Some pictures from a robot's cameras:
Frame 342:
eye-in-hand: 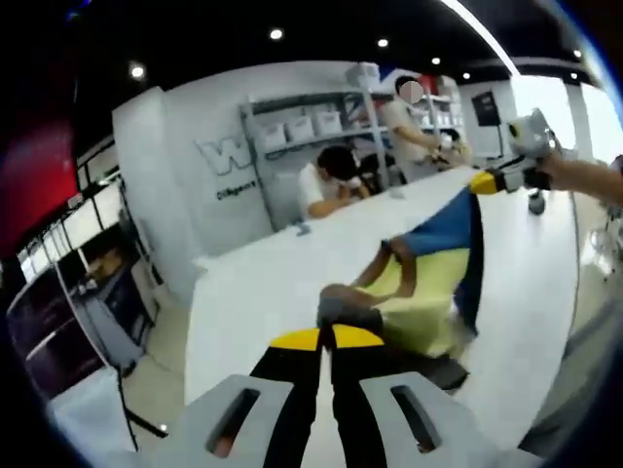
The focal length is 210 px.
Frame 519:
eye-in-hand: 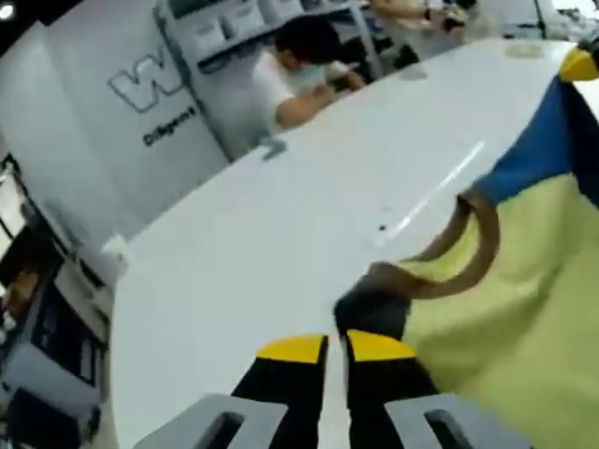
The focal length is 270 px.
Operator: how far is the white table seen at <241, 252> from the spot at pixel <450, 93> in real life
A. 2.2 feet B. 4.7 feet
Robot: A. 2.2 feet
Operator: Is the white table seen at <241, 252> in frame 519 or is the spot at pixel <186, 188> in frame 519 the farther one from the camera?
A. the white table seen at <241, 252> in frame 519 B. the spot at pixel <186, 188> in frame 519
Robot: B. the spot at pixel <186, 188> in frame 519
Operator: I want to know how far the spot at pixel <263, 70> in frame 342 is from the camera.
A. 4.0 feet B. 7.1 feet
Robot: B. 7.1 feet
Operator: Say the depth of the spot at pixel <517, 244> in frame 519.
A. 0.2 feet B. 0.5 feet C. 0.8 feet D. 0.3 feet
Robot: B. 0.5 feet
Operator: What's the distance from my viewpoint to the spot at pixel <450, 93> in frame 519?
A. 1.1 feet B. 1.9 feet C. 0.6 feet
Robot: B. 1.9 feet
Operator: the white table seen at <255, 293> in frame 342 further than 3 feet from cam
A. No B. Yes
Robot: A. No
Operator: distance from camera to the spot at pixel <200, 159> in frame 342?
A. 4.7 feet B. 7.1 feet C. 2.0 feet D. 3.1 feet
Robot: B. 7.1 feet
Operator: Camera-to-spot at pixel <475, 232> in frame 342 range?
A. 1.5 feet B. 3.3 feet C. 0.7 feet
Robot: C. 0.7 feet
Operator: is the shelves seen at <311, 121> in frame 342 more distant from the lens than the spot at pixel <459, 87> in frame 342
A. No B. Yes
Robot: A. No
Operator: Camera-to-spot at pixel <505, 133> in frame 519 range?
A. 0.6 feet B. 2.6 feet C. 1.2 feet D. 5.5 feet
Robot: C. 1.2 feet
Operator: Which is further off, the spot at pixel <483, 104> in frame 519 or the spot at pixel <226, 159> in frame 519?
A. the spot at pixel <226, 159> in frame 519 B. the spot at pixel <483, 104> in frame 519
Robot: A. the spot at pixel <226, 159> in frame 519
